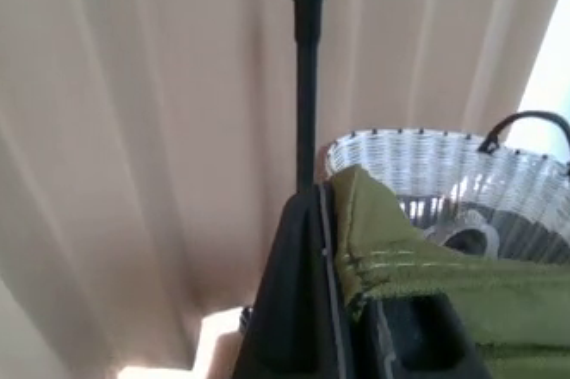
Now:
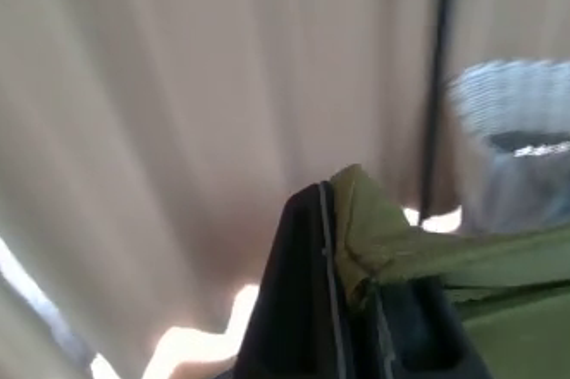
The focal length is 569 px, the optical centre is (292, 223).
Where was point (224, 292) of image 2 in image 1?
[102, 374]
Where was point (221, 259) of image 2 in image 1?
[94, 344]
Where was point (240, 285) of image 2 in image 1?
[120, 364]
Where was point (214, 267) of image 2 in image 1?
[88, 346]
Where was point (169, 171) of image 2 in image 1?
[27, 258]
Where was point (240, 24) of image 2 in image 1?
[98, 104]
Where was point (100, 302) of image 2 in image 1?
out of view
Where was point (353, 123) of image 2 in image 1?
[230, 194]
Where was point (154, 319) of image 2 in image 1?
out of view
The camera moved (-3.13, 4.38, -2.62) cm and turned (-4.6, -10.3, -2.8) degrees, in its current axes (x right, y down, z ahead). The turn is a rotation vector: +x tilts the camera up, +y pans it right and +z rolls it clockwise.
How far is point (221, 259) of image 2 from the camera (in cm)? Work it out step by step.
Same point in image 1: (94, 344)
Lens distortion: small
With the camera's turn undone = (94, 344) rotated by (4.6, 10.3, 2.8) degrees = (201, 286)
Disparity in y = 286 - 259 = 27 px
Pixels from centre = 286 - 223 = 63 px
Depth = (focal length · move down - pixels from centre · move ahead) / disparity = (569 · 4.38 - 63 · (-2.62)) / 27 = (2492.22 - (-165.06)) / 27 = 2657.28 / 27 = 98.4 cm
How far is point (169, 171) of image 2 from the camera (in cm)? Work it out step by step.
Same point in image 1: (27, 258)
Lens distortion: small
With the camera's turn undone = (27, 258) rotated by (4.6, 10.3, 2.8) degrees = (143, 202)
Disparity in y = 202 - 171 = 31 px
Pixels from centre = 202 - 223 = -21 px
Depth = (focal length · move down - pixels from centre · move ahead) / disparity = (569 · 4.38 - (-21) · (-2.62)) / 31 = (2492.22 - 55.02) / 31 = 2437.2 / 31 = 78.6 cm
